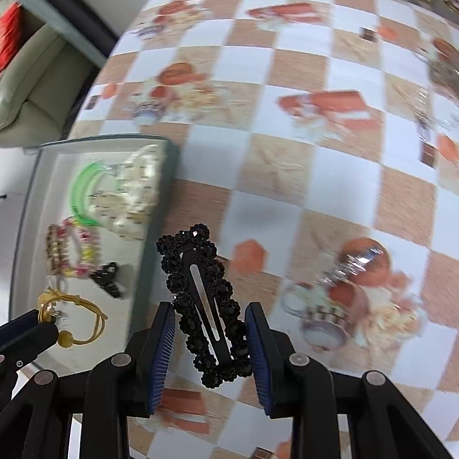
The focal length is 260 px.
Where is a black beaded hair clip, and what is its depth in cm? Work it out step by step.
Position in the image: (185, 249)
Opposite edges: (180, 314), (230, 297)
Apparent size = √((230 - 180)² + (314 - 297)²) = 53 px
Real size ≈ 2.5 cm
Distance = focal length × real size / apparent size = 260 × 2.5 / 53 = 12.3 cm
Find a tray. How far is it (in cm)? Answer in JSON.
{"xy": [60, 161], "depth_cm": 32.0}
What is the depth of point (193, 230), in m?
0.130
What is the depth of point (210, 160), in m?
0.253
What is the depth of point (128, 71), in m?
0.306
